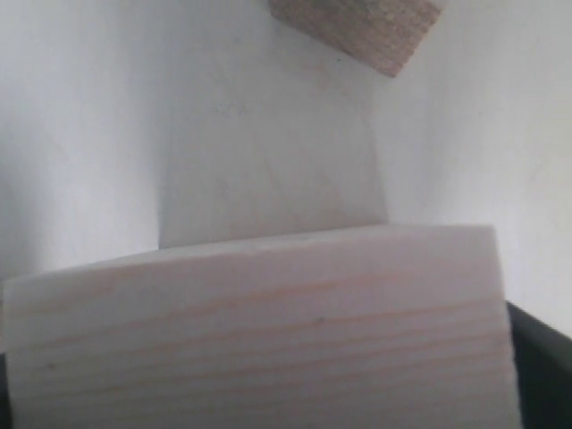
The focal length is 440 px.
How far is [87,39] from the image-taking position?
0.158 meters

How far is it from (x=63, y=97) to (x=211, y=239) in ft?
0.239

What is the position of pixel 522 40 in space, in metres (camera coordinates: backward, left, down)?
(-0.150, -0.080, -0.053)

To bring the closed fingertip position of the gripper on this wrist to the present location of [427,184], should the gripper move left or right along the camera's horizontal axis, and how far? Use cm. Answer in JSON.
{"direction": "right", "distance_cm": 4.7}

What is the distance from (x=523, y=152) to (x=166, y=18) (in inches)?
5.16

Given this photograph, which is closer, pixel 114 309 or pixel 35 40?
pixel 114 309

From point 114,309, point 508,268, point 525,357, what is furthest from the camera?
point 508,268

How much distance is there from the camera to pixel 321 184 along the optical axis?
5.97 inches

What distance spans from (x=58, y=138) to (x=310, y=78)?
0.300 feet

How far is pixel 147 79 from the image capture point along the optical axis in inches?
6.16

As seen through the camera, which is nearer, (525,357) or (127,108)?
(525,357)

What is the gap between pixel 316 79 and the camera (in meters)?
0.153

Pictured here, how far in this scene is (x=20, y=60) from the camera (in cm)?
15.9

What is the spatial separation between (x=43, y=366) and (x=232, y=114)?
104mm

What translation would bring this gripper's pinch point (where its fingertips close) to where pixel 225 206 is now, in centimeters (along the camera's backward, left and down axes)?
(-3.3, 2.2, -3.0)

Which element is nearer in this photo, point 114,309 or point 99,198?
point 114,309

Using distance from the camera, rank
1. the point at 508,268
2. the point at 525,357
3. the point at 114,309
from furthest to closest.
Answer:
the point at 508,268 → the point at 525,357 → the point at 114,309

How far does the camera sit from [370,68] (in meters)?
0.152

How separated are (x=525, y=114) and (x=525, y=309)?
0.213ft

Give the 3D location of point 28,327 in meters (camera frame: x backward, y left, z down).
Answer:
(-0.068, 0.039, 0.020)

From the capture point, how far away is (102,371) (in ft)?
0.220

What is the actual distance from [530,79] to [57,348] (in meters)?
0.156

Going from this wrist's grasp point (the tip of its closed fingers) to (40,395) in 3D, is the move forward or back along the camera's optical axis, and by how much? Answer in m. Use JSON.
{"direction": "back", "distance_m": 0.051}

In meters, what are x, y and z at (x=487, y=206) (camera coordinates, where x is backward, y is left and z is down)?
(-0.148, -0.068, 0.003)

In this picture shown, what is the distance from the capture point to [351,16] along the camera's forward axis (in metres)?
0.126

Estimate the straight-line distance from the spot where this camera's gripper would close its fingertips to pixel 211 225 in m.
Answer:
0.049

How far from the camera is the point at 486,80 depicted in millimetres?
150
